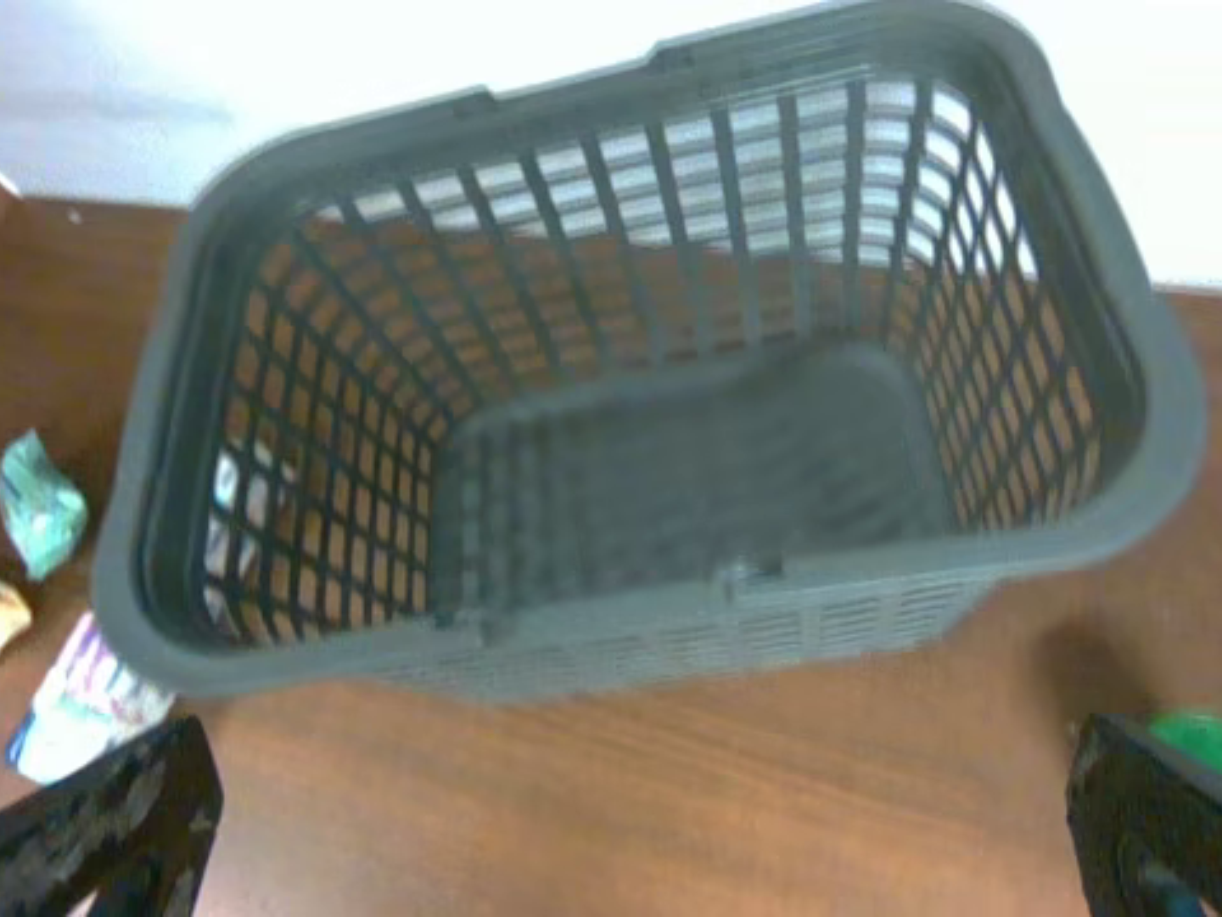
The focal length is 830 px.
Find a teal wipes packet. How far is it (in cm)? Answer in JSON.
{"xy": [42, 505], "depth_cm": 66.8}
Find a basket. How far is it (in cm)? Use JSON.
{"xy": [670, 360], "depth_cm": 61.8}
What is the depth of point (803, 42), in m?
0.418
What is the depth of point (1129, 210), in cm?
57.2
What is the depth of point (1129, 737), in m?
0.081
